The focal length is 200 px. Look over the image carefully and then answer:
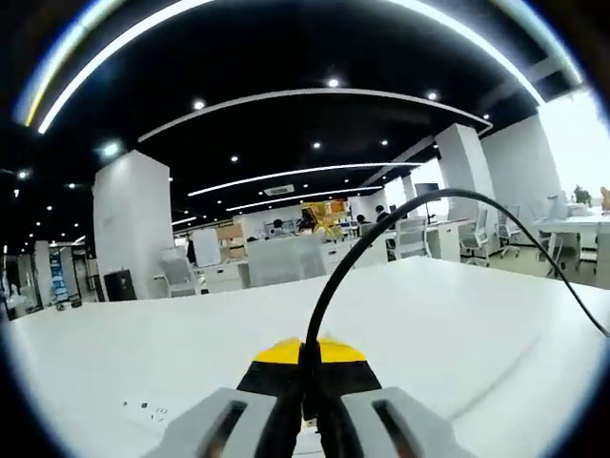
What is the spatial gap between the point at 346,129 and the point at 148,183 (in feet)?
11.853

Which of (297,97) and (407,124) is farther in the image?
(407,124)

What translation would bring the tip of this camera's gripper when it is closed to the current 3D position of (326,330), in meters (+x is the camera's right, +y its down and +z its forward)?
(0.020, 0.093, 0.186)

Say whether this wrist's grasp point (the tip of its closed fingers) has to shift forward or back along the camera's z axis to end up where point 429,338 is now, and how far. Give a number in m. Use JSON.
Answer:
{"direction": "forward", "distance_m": 0.085}

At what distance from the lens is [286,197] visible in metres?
5.458

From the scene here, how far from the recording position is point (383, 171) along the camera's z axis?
5.330m

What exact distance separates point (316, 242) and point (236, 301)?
0.738 metres

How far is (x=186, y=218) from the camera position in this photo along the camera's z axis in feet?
17.161

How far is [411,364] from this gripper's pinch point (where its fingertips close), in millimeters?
143

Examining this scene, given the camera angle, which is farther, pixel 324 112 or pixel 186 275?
pixel 324 112

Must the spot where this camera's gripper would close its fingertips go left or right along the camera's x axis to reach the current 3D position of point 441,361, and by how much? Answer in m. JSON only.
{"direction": "right", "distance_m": 0.140}

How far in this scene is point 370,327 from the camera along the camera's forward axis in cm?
29.1

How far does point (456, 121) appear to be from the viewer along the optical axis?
273.1 centimetres

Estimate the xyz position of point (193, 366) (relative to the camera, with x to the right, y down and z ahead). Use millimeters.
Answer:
(-170, 186, 222)

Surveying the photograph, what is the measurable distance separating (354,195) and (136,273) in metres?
5.417

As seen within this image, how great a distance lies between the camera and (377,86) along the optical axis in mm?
2193

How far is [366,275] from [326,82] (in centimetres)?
278.4

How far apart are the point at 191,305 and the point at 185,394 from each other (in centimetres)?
46.8

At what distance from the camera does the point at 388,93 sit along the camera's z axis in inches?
82.15

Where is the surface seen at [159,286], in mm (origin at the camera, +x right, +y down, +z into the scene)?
(-2044, 614, 2172)

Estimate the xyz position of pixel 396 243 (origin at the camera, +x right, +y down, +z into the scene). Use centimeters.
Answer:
(99.6, 1.8, 212.5)

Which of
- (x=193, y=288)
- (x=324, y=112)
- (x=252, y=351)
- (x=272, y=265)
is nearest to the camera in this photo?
(x=252, y=351)

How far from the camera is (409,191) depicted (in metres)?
5.516

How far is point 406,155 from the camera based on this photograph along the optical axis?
4.716 metres

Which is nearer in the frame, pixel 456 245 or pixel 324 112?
pixel 456 245

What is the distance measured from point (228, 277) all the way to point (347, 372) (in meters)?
2.103

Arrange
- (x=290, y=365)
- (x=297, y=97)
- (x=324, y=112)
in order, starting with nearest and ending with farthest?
1. (x=290, y=365)
2. (x=297, y=97)
3. (x=324, y=112)
